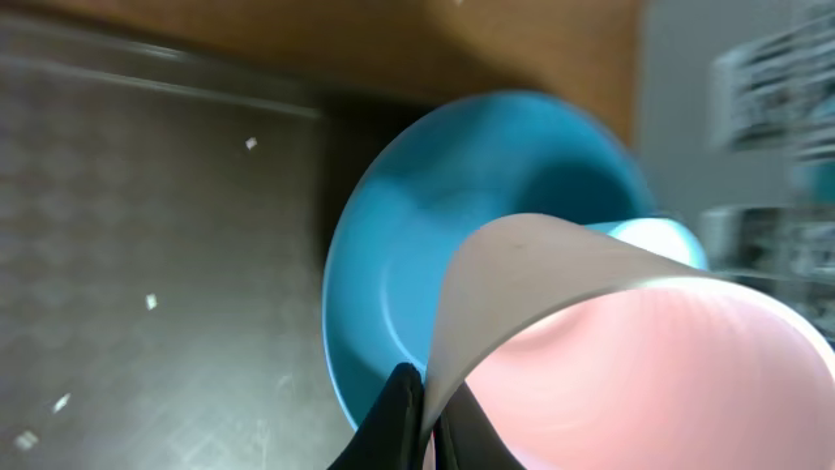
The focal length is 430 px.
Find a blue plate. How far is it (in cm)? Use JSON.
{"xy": [505, 154], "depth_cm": 24.3}
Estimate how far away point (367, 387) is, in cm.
21.2
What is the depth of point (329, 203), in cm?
21.6
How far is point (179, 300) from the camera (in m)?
0.191
